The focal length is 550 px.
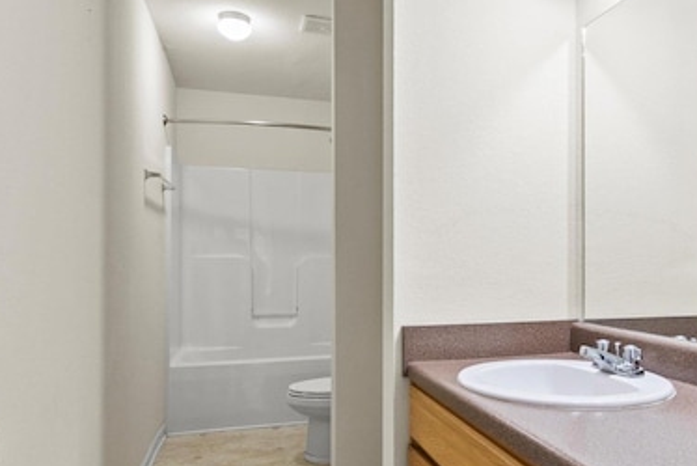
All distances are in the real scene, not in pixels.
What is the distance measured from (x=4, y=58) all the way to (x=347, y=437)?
187 centimetres

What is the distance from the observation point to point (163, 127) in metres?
3.60

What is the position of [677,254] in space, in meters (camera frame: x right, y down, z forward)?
(0.86, 0.06, 1.34)

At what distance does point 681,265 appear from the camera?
1.32m

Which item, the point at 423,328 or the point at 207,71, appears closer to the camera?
the point at 423,328

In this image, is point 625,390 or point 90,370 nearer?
point 625,390

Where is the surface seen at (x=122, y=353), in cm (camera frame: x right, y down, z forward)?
(-92, 50, 243)

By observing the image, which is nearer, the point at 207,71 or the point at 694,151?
the point at 694,151

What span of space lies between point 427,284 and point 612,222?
22.7 inches

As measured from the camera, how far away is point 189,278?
4159 millimetres

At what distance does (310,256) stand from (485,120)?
2.92 m

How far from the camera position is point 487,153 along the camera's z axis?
159cm

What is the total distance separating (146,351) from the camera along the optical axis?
3.01 metres

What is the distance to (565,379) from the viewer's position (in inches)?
53.5

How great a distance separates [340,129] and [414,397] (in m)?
1.39

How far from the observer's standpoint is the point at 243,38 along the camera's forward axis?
322 cm

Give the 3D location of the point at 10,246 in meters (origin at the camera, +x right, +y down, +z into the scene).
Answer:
(-0.73, 0.03, 1.33)

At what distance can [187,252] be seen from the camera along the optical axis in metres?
4.16

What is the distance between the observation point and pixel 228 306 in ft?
13.9

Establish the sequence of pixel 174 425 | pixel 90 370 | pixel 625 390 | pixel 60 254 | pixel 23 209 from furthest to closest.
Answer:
pixel 174 425 > pixel 90 370 > pixel 60 254 > pixel 23 209 > pixel 625 390

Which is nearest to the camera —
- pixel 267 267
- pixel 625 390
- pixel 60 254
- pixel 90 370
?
pixel 625 390

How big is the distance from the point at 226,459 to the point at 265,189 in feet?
6.50

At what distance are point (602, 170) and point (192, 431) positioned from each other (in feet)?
10.1
